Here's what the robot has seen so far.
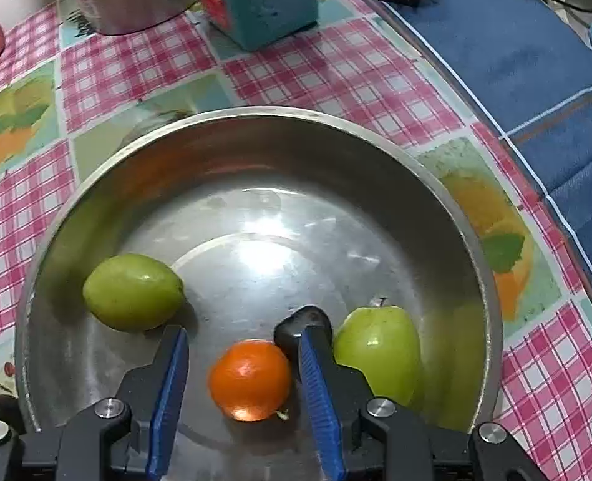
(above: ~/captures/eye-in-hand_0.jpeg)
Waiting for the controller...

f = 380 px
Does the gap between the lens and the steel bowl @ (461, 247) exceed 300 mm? No
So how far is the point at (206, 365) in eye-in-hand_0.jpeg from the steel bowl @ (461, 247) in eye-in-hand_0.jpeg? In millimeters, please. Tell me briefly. That's roughly 134 mm.
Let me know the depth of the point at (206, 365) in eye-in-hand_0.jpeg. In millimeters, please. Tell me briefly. 179 mm.
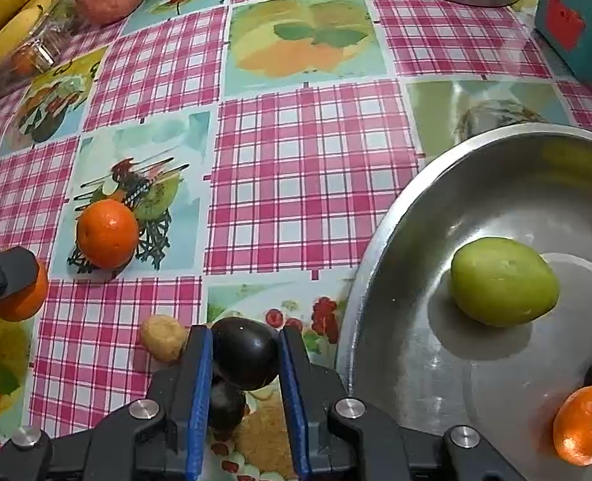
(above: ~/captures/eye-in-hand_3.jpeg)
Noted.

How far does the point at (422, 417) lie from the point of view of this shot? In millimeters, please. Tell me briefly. It's 157 mm away.
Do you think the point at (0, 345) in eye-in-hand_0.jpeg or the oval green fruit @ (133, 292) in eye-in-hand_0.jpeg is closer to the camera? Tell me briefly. Going with the oval green fruit @ (133, 292) in eye-in-hand_0.jpeg.
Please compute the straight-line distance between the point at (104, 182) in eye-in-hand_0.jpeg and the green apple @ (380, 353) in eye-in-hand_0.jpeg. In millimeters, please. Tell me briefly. Around 161 mm, point to point.
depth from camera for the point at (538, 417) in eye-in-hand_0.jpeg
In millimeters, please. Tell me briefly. I'd estimate 155 mm.
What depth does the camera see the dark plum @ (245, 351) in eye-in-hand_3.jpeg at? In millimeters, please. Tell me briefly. 121 mm from the camera.
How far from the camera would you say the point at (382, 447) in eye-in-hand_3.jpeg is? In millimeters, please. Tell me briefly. Somewhere near 68 mm.
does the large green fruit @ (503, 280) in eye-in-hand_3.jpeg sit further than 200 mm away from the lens No
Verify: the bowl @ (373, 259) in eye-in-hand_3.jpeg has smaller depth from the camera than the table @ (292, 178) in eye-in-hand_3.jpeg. Yes
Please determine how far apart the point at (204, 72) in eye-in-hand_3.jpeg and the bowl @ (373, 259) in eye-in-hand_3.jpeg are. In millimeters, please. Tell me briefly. It's about 196 mm.
